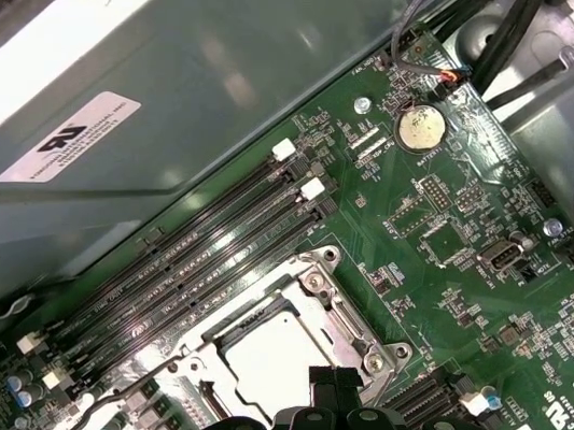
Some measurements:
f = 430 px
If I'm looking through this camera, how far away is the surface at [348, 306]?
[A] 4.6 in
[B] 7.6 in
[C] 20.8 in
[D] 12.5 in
B
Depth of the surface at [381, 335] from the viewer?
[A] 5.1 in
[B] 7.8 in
B
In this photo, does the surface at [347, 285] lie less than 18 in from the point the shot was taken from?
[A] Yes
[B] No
A
